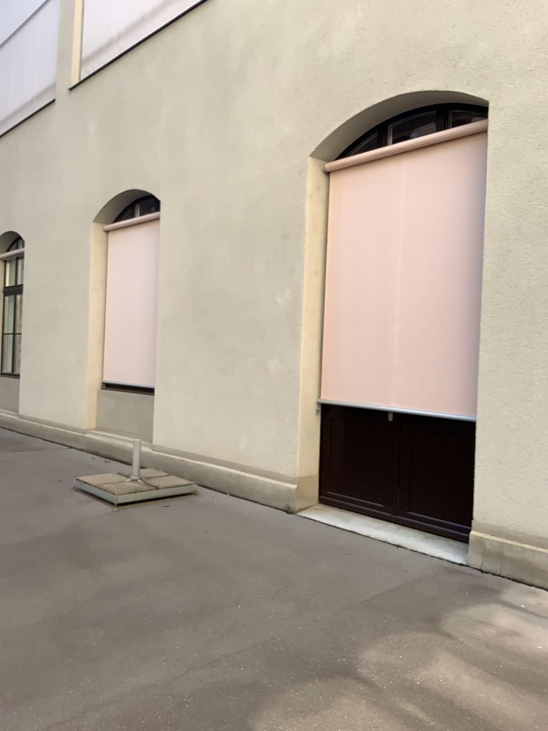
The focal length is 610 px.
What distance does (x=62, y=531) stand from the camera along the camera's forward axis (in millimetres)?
4500

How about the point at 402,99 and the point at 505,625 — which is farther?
the point at 402,99

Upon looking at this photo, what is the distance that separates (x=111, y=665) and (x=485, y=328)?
2.98 m

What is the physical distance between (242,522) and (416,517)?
1.38 m

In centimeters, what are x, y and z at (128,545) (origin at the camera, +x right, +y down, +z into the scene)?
(-102, 126, 425)

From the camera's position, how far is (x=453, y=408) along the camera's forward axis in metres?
4.49

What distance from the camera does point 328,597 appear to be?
138 inches

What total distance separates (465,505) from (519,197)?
236 cm

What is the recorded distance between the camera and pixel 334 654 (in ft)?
9.32

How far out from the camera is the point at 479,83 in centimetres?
420

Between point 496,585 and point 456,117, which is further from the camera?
point 456,117

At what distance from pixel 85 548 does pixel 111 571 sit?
48 cm

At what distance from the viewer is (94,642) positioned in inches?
114

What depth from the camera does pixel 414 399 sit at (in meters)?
4.75

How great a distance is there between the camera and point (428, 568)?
4059 millimetres

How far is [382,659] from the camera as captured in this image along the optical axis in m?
2.79

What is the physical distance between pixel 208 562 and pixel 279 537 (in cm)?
77

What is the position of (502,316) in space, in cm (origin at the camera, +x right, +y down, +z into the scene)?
(149, -30, 402)

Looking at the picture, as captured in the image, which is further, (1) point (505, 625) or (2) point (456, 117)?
(2) point (456, 117)

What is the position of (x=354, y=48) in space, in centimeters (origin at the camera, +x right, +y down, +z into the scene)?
(64, -255, 497)

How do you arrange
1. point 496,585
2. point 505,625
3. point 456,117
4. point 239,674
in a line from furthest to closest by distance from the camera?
point 456,117, point 496,585, point 505,625, point 239,674

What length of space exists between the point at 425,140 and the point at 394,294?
121cm

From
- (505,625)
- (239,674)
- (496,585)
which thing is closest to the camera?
(239,674)
